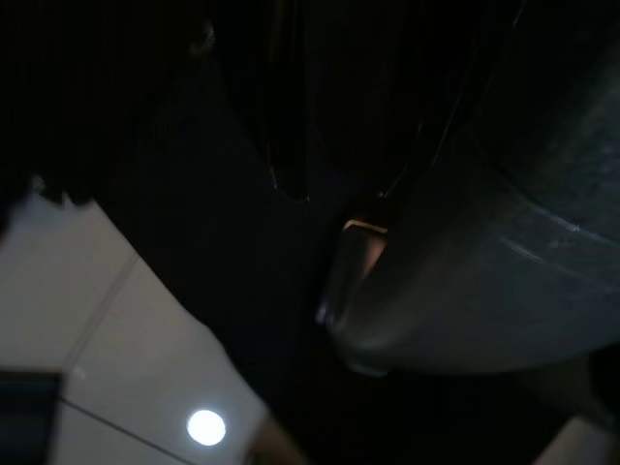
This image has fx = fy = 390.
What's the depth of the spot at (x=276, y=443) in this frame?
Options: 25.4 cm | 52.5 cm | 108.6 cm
52.5 cm
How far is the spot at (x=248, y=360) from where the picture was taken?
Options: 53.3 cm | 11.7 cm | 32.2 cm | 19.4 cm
53.3 cm
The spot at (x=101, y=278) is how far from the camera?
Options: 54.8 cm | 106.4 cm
54.8 cm
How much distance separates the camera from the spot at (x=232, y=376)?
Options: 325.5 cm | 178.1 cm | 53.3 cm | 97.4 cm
53.3 cm
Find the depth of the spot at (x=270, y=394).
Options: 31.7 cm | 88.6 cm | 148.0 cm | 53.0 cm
53.0 cm
